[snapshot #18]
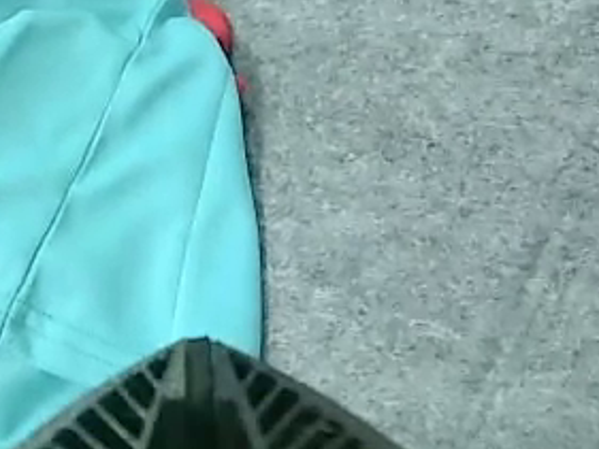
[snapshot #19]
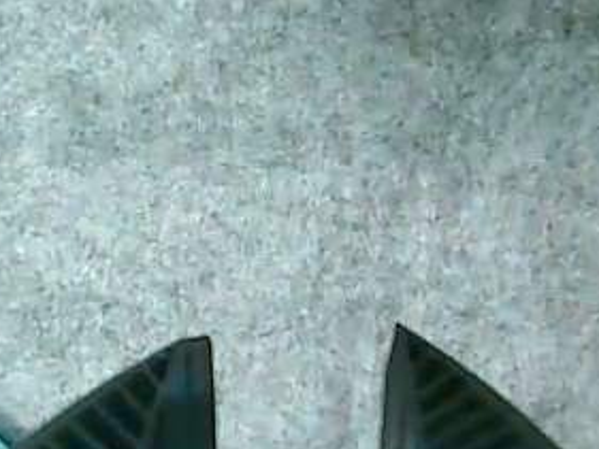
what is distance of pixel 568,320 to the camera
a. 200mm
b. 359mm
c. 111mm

a

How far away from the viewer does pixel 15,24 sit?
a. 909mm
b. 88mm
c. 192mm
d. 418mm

c

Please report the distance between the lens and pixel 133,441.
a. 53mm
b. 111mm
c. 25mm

b

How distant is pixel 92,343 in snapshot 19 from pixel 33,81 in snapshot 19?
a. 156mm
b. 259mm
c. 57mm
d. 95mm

c

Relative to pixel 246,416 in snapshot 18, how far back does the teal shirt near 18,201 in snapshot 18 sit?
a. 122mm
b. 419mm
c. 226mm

c

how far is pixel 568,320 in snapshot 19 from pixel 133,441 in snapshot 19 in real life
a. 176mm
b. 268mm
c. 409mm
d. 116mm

d

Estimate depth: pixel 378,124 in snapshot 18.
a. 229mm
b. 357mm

b

